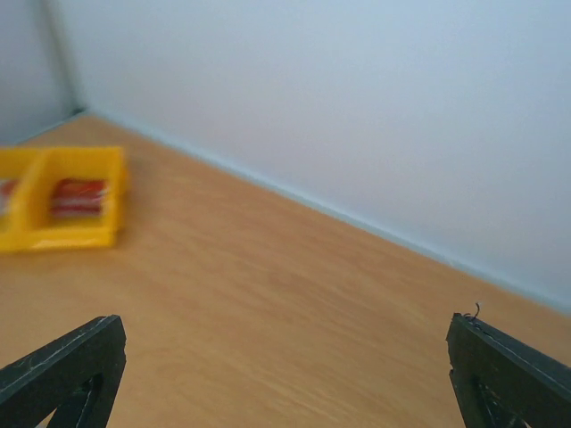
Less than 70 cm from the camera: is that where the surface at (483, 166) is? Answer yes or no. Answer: Yes.
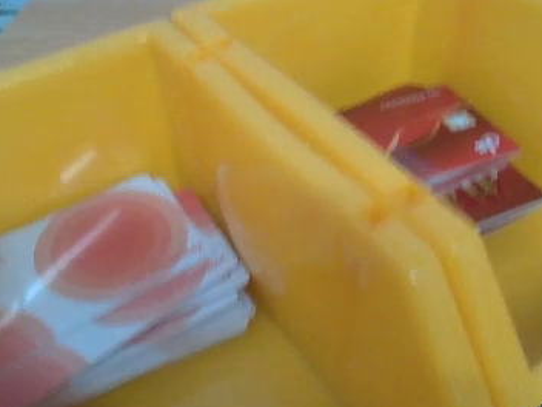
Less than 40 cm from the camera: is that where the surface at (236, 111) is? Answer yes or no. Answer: Yes.
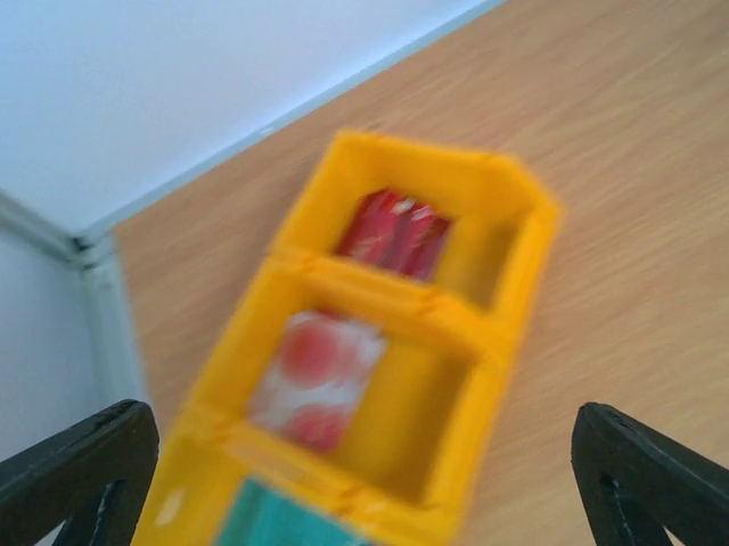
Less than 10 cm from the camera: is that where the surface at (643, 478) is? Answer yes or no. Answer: Yes.
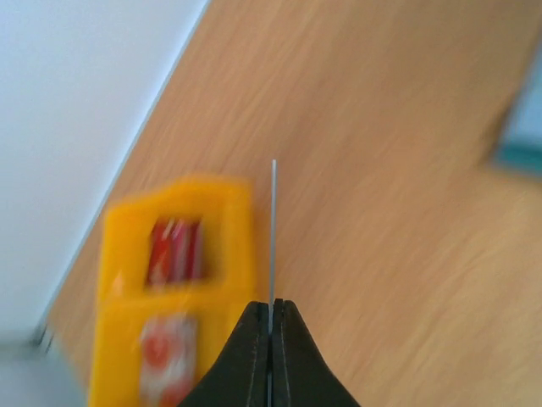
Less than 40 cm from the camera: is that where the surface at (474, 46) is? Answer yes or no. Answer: Yes.
